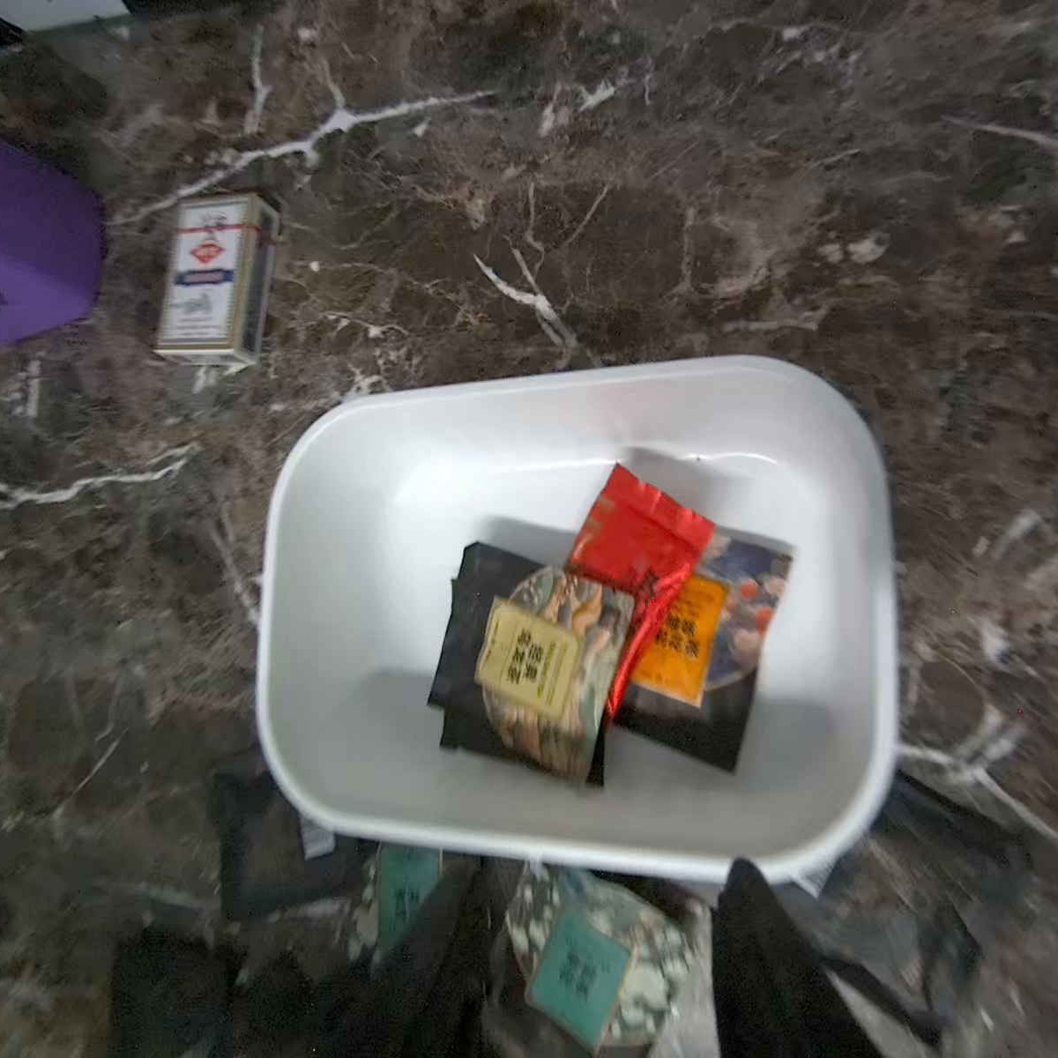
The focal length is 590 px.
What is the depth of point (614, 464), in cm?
27.4
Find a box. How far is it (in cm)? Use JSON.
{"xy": [227, 226], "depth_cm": 33.8}
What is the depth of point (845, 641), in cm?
22.9
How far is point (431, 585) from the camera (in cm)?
29.7
